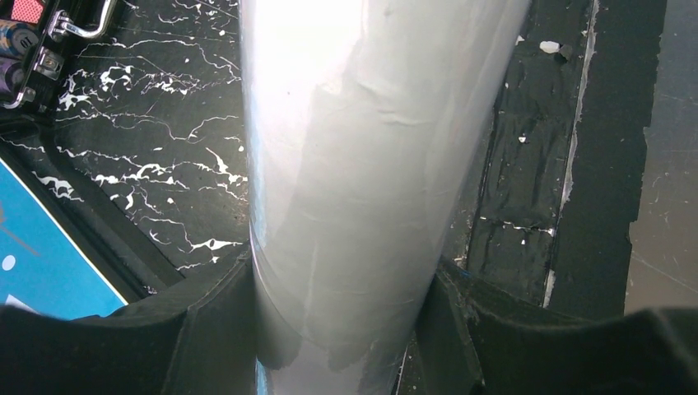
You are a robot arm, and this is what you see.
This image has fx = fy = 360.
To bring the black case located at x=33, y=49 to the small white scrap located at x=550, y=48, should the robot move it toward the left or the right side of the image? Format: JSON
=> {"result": "right"}
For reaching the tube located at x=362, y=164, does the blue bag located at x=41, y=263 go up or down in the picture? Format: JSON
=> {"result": "up"}
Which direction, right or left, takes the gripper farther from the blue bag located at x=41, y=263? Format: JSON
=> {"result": "right"}
